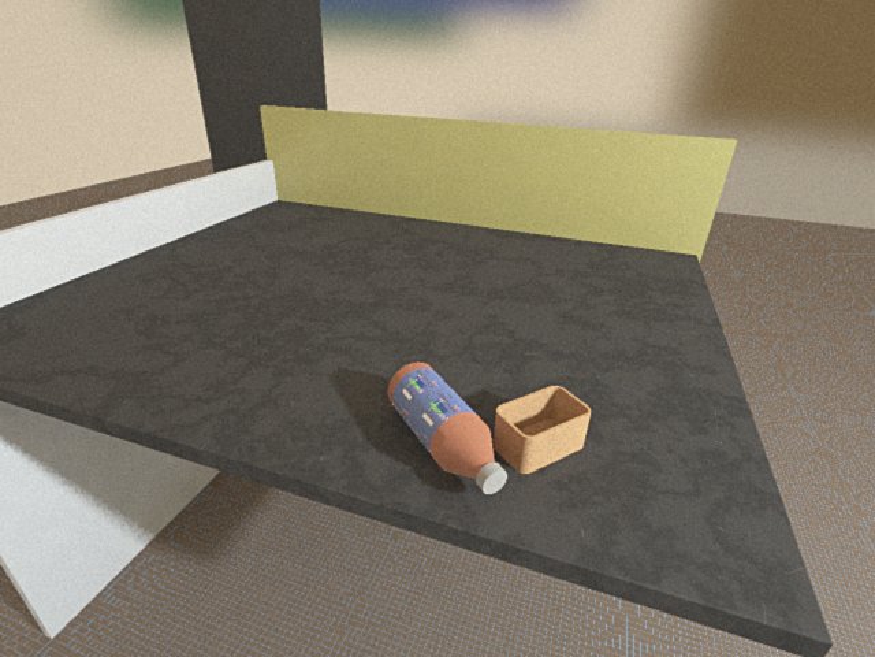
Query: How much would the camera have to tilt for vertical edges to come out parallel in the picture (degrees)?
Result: approx. 29°
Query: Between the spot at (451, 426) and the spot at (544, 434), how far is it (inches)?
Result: approx. 4 in
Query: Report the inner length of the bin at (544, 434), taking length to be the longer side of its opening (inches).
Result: approx. 4 in
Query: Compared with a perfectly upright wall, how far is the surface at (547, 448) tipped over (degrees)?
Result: approx. 0°
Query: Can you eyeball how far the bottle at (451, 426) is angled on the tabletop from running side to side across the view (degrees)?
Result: approx. 61°
